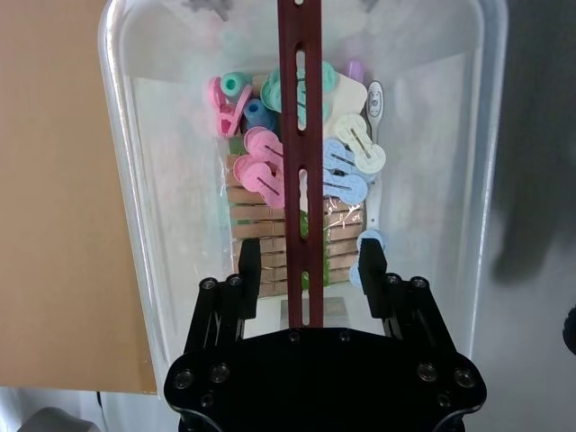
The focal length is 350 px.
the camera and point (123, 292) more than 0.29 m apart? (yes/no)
Yes

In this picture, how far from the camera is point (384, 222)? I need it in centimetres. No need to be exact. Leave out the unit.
33

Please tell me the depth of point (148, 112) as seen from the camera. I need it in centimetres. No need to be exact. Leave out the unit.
20

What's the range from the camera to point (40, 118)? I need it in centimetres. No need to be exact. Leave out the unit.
37

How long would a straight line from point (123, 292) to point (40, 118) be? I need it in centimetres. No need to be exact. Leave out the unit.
21

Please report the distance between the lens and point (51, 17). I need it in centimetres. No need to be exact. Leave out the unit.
34

